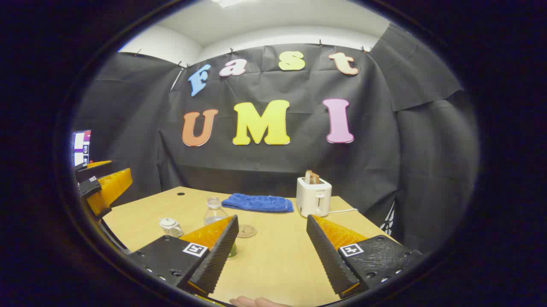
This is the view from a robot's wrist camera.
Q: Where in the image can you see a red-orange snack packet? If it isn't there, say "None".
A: None
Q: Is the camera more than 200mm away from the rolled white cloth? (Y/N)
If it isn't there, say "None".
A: None
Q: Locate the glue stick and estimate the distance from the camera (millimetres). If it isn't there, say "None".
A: None
Q: From where this photo was taken, how far away is the spot at pixel x=311, y=121? A rough figure will do.
A: 738mm.
Q: The spot at pixel x=280, y=100 is how far from the white toaster seen at x=313, y=196? A rough figure will do. If it isn't there, say "None".
A: 651mm.
Q: Which of the two, the round coaster or the spot at pixel x=282, y=172, is further from the camera? If it isn't there, say "None".
A: The spot at pixel x=282, y=172.
